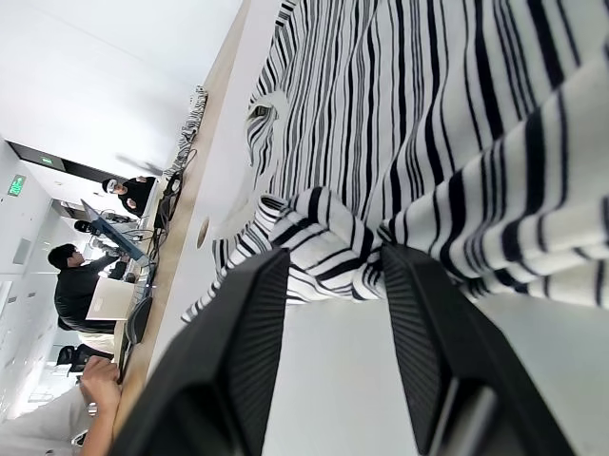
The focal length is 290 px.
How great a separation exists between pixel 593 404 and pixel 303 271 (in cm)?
8.8

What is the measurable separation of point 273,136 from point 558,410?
0.831 ft

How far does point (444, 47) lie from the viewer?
0.116 m

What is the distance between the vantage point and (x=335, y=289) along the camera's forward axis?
114 millimetres

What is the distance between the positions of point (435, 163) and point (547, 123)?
0.033 metres

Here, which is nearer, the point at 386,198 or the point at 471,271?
the point at 471,271

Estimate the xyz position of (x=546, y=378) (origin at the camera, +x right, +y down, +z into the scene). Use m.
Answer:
(0.059, 0.035, 0.073)

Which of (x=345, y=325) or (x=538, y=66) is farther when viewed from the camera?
(x=345, y=325)

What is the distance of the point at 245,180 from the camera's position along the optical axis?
31.4 cm

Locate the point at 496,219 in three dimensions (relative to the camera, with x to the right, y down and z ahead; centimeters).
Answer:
(5.0, -0.6, 8.0)

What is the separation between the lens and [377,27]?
0.523 feet

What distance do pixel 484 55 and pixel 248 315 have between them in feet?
0.371

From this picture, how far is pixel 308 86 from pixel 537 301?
206 millimetres

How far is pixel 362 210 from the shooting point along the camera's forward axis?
12.8cm

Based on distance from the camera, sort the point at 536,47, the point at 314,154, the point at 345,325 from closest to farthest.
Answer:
the point at 536,47 < the point at 345,325 < the point at 314,154

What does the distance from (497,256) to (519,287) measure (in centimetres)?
1.1

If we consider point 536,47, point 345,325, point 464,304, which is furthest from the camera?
point 345,325

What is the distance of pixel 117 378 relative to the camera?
2.317ft

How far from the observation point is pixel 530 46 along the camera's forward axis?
0.284ft

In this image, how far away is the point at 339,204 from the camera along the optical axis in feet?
0.333

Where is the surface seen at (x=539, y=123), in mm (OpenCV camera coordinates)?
(60, -32, 77)

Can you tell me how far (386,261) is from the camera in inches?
3.51
